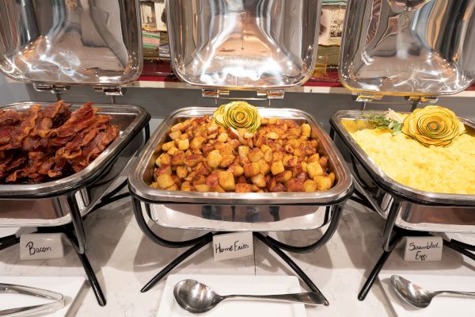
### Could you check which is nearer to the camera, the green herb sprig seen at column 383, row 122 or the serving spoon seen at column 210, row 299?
The serving spoon

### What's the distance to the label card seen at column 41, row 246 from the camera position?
24.4 in

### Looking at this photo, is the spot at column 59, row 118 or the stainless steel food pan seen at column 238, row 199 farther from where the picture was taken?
The spot at column 59, row 118

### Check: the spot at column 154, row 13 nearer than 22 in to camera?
No

